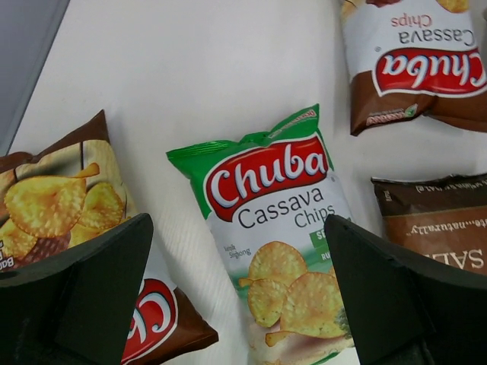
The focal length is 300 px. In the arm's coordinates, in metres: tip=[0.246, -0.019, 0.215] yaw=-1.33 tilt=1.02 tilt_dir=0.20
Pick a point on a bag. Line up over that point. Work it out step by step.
Bag: pixel (268, 189)
Going straight down, the gripper lands at: (232, 227)
Gap right in the image ≈ 0.034 m
Gap up in the image ≈ 0.036 m
Image right, in the arm's axes = (cos(yaw), sin(yaw)) = (cos(-1.33), sin(-1.33)) = (0.238, -0.971)
Image up, in the arm's axes = (-sin(yaw), cos(yaw)) = (0.971, 0.238)
Move = gap right * image right + gap up * image up = 0.034 * (0.238, -0.971) + 0.036 * (0.971, 0.238) = (0.043, -0.024) m
Goal = tip + move = (0.246, -0.019) + (0.043, -0.024) = (0.289, -0.043) m
Distance to move = sqrt(0.043^2 + (-0.024)^2) = 0.049 m
Lined up already (within 0.02 m)? 0.049 >= 0.02, so no
